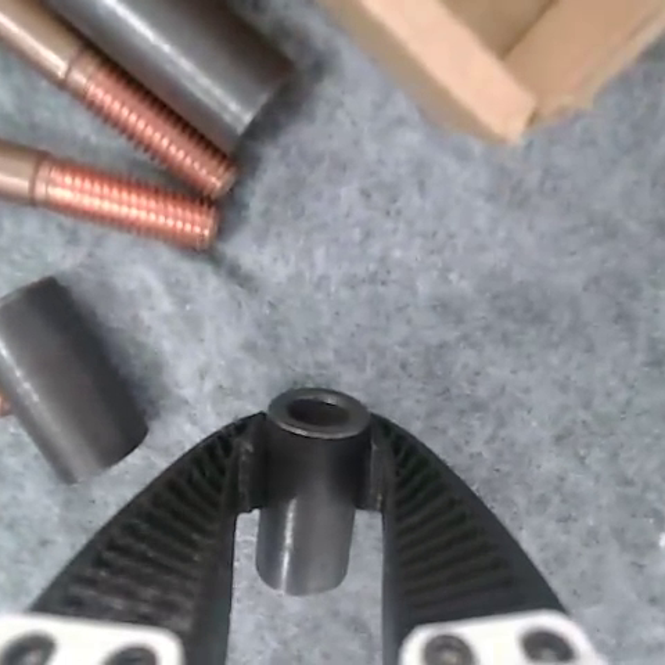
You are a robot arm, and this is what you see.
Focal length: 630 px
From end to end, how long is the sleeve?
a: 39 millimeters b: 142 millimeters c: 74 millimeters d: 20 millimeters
a: 39 millimeters
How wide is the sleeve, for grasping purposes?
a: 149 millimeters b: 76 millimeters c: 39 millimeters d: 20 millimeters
d: 20 millimeters
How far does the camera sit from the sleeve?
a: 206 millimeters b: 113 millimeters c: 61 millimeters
b: 113 millimeters
